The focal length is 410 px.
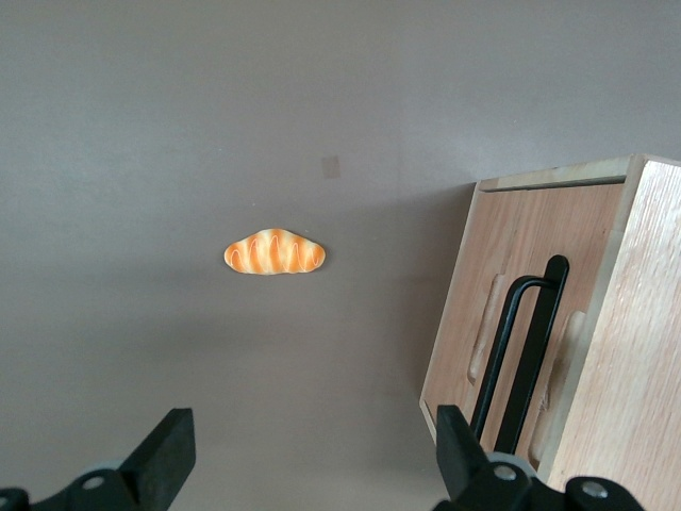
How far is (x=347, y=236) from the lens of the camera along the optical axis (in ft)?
1.92

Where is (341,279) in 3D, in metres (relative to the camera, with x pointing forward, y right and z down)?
(0.591, -0.004, 0.025)

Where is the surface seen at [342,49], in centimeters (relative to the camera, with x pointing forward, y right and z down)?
(55.4, -0.2, -28.6)

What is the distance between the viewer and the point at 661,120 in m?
0.57

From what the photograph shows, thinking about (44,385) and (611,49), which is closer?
(611,49)

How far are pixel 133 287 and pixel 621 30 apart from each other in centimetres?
76.4

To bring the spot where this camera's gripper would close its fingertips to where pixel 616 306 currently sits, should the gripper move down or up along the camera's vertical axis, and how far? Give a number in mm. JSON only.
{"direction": "up", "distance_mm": 24}

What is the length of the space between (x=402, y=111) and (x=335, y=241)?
20.1cm

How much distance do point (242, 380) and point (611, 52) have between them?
2.268 ft

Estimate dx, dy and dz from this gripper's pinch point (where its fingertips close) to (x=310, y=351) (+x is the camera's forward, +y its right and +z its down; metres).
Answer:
(0.441, -0.037, 0.079)

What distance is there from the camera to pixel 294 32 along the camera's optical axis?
1.807 ft

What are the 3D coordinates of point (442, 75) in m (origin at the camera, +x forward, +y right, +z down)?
(0.560, 0.134, -0.254)

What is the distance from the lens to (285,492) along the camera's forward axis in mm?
632

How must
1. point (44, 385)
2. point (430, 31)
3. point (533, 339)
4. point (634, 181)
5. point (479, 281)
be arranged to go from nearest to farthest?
point (634, 181) < point (533, 339) < point (479, 281) < point (430, 31) < point (44, 385)

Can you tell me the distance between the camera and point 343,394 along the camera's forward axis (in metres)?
0.61

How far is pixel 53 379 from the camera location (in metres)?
0.61

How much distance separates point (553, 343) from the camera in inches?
12.37

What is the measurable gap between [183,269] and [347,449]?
0.36 m

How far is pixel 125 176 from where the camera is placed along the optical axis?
574 mm

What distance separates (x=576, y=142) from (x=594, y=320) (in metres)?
0.40

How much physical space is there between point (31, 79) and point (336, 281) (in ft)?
1.63

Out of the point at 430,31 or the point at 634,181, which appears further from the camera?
the point at 430,31

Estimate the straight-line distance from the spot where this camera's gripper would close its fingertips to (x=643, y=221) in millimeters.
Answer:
232

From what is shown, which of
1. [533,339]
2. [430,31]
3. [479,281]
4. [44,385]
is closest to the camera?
[533,339]

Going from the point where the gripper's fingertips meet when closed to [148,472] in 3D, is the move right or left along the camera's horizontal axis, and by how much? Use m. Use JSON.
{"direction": "left", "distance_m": 0.042}

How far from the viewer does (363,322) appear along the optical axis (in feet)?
1.97
